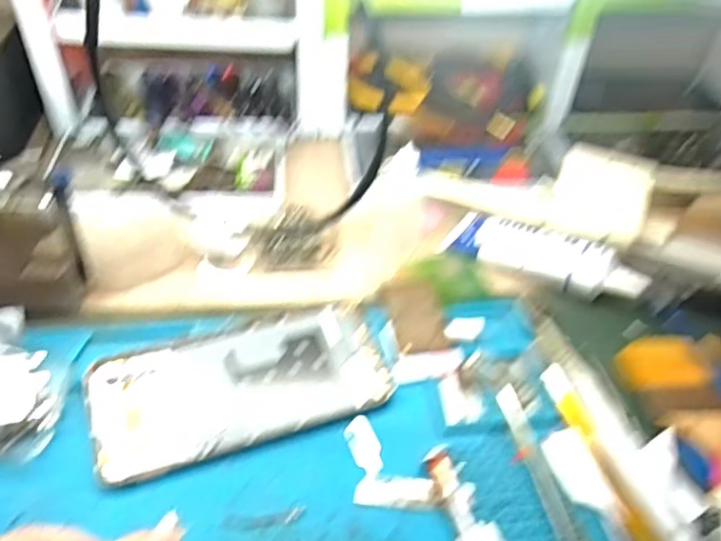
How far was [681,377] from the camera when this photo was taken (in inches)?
14.74

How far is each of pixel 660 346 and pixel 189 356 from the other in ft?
0.950

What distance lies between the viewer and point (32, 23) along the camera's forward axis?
45.7cm

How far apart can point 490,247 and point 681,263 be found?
0.129m

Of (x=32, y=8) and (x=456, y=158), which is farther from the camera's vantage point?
(x=456, y=158)

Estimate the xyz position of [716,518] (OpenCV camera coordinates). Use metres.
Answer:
(0.178, 0.124, 0.314)

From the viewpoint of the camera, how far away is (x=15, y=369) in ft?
1.113

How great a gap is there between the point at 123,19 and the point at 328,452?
0.374 metres

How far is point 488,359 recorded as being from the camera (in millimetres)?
382

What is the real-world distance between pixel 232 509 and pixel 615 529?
19.1 centimetres

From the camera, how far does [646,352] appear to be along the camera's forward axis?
15.46 inches

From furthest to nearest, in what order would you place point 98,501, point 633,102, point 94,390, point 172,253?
point 633,102, point 172,253, point 94,390, point 98,501

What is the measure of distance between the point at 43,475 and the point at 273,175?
10.79 inches

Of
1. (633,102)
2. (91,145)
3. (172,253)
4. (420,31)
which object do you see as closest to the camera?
(172,253)

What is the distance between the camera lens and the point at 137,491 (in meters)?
0.315

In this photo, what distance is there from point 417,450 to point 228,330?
13.3cm

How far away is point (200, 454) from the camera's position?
32.9cm

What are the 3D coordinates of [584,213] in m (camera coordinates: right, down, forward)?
(0.154, -0.039, 0.434)

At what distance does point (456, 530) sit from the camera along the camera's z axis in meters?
0.308

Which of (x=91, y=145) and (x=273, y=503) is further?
(x=91, y=145)

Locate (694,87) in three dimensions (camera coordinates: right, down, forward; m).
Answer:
(0.350, -0.192, 0.662)

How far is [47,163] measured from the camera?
0.485 metres
